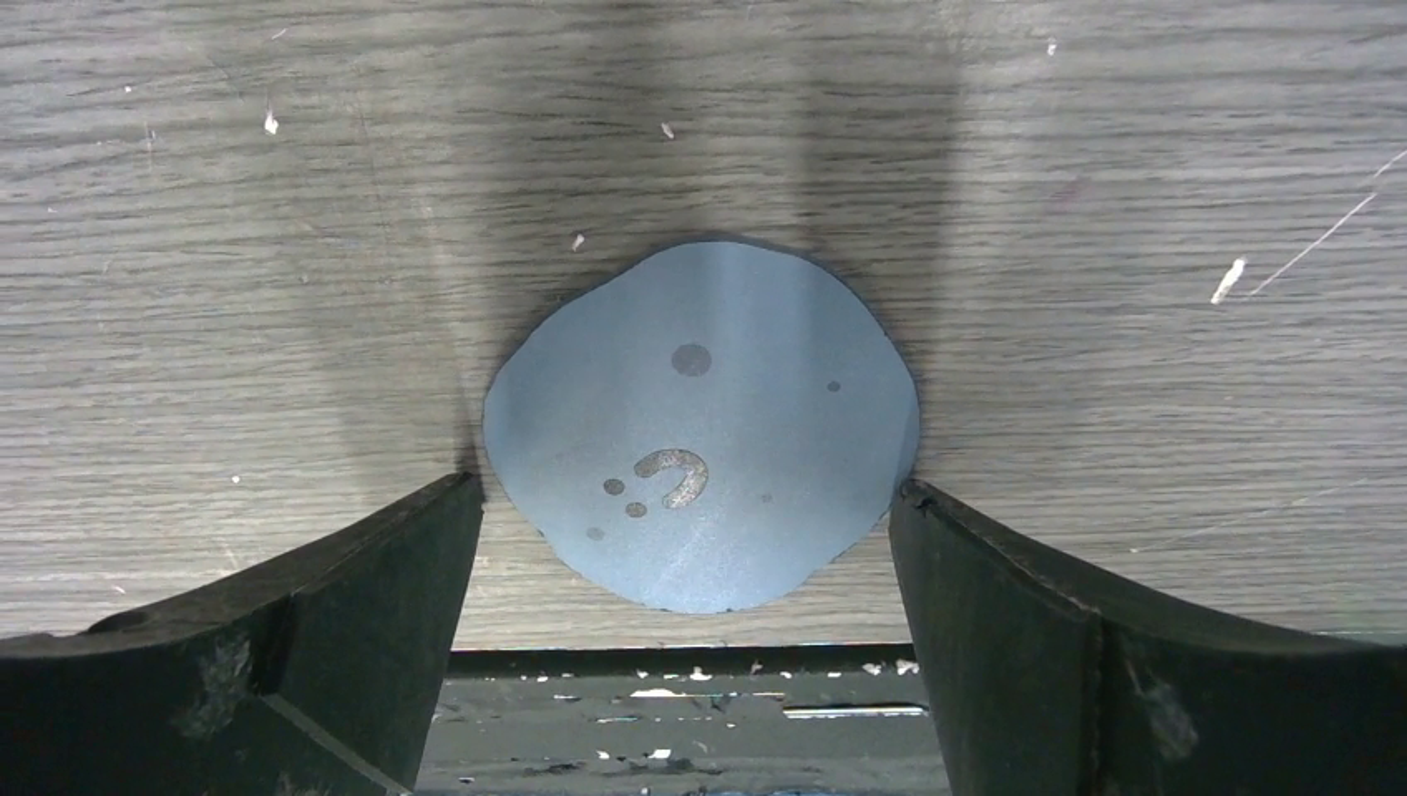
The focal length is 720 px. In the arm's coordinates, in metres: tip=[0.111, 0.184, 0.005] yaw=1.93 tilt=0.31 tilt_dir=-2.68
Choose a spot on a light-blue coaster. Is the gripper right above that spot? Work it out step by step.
Light-blue coaster: pixel (704, 423)
Going straight down, the gripper lands at: (680, 493)
Offset right in the image ≈ 0.005 m
Offset up in the image ≈ 0.018 m
Image right, in the arm's axes = (cos(yaw), sin(yaw)) = (cos(1.93), sin(1.93)) = (-0.352, 0.936)
Image up, in the arm's axes = (-sin(yaw), cos(yaw)) = (-0.936, -0.352)
Move = offset right · image right + offset up · image up = 0.005 · (-0.352, 0.936) + 0.018 · (-0.936, -0.352) = (-0.019, -0.002) m
Goal = tip + move = (0.111, 0.184) + (-0.019, -0.002) = (0.092, 0.182) m
Distance to move = √((-0.019)² + (-0.002)²) = 0.019 m
Lined up (within 0.02 m)? 0.019 < 0.02, so yes
